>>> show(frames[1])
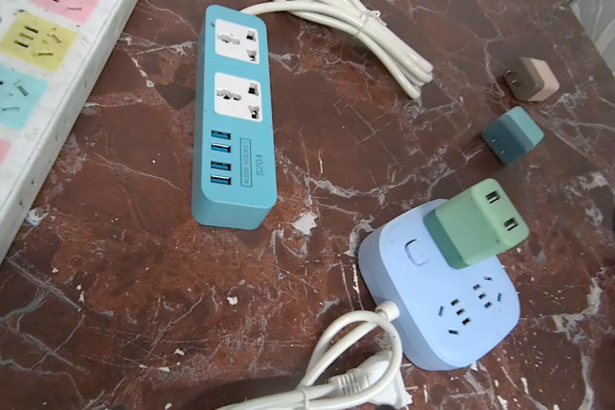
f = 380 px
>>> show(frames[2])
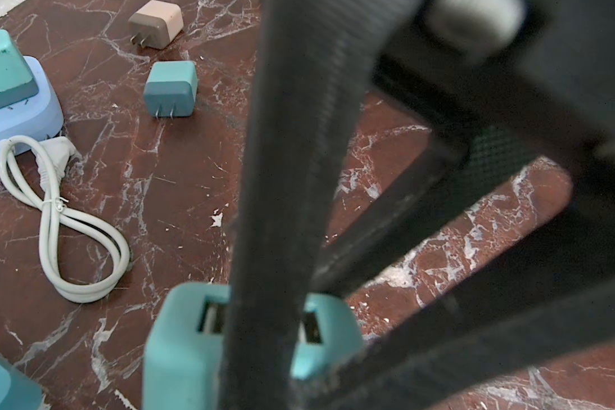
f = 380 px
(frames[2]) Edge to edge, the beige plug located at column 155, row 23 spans 2.1 in.
